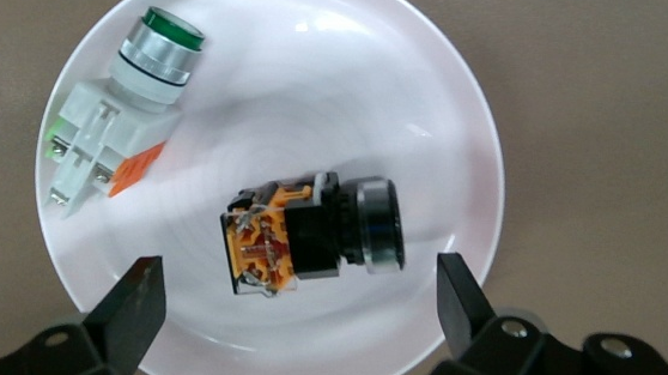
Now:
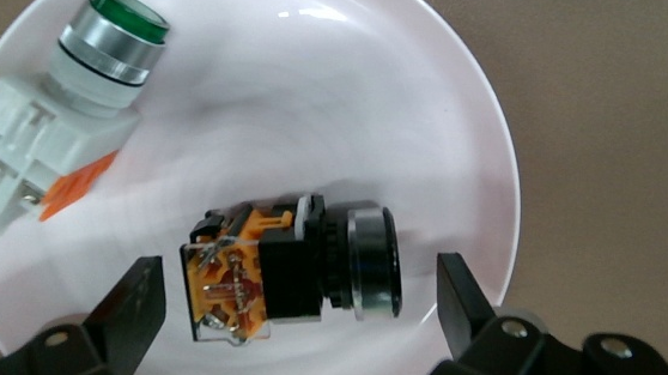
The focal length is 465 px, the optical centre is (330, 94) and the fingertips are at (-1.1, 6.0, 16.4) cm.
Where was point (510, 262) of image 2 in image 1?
[496, 224]
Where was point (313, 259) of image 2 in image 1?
[329, 220]
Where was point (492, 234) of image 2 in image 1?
[481, 203]
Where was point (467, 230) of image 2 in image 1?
[460, 199]
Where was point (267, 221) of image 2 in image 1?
[290, 194]
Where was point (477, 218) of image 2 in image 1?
[467, 189]
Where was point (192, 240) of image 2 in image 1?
[229, 210]
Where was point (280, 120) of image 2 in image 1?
[298, 111]
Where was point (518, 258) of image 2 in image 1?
[508, 224]
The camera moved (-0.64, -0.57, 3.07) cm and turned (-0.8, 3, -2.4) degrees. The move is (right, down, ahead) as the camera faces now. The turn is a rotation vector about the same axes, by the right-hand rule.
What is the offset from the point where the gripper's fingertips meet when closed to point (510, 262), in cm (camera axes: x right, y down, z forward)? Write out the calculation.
Match in image 1: (496, 224)
Lens distortion: small
Corrected for the turn = (496, 224) rotated by (0.8, -3, 2.4) degrees = (463, 221)
Disparity in x = 463 − 510 = -47 px
Pixels from centre = 463 − 330 = 133 px
Depth = (focal length × move right − pixels from centre × move ahead) ÷ disparity = (465 × (-0.64) − 133 × 3.07) ÷ (-47) = (-297.6 − 408.31) ÷ (-47) = -705.91 ÷ (-47) = 15.0 cm
Right of the camera = (x − centre x) × depth ÷ focal length = (510 − 330) × 15.0 ÷ 465 = 5.8 cm
Down from the camera = (y − centre y) × depth ÷ focal length = (262 − 94) × 15.0 ÷ 465 = 5.4 cm
From the fingertips = (right, down, depth) − fingertips = (5.8, 5.4, 15.0) − (-1.1, 6.0, 16.4) = (6.9, -0.6, -1.4) cm
Would closing now pinch that exact spot? no
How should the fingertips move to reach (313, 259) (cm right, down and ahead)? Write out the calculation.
Match in image 1: (329, 220)
Lens distortion: small
Corrected for the turn = (329, 220) rotated by (0.8, -3, 2.4) degrees = (300, 213)
Disparity in y = 213 − 259 = -46 px
Pixels from centre = 213 − 94 = 119 px
Depth = (focal length × move down − pixels from centre × move ahead) ÷ disparity = (465 × (-0.57) − 119 × 3.07) ÷ (-46) = (-265.05 − 365.33) ÷ (-46) = -630.38 ÷ (-46) = 13.7 cm
Right of the camera = (x − centre x) × depth ÷ focal length = (313 − 330) × 13.7 ÷ 465 = -0.5 cm
Down from the camera = (y − centre y) × depth ÷ focal length = (259 − 94) × 13.7 ÷ 465 = 4.9 cm
From the fingertips = (right, down, depth) − fingertips = (-0.5, 4.9, 13.7) − (-1.1, 6.0, 16.4) = (0.6, -1.1, -2.7) cm
Would closing now pinch that exact spot? maybe
